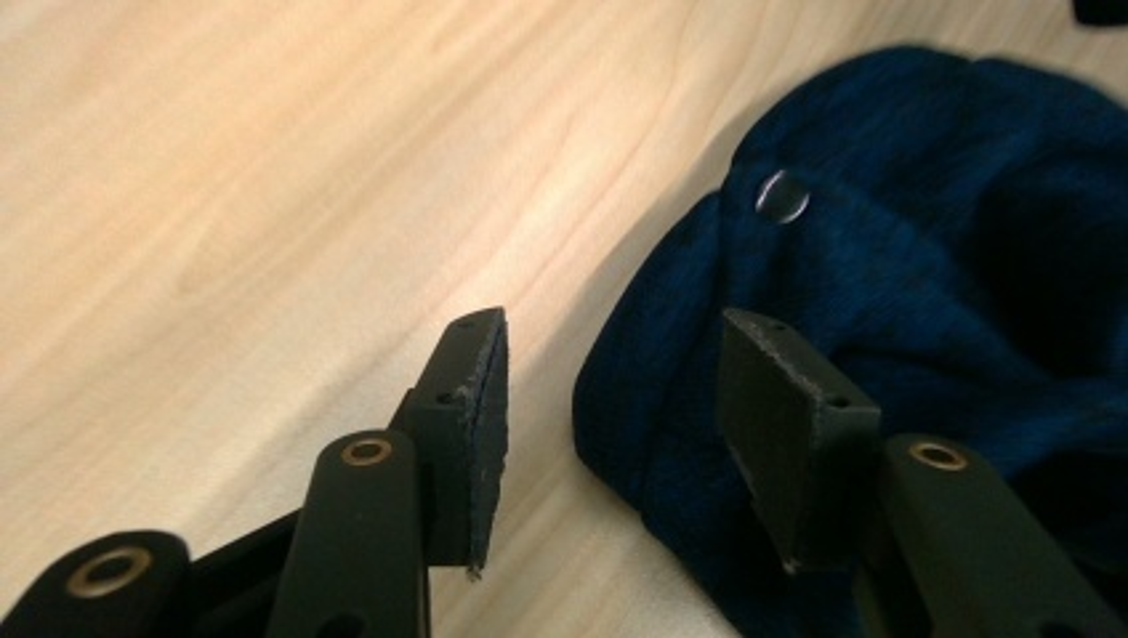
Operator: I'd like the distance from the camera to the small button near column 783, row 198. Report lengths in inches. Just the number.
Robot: 5.4
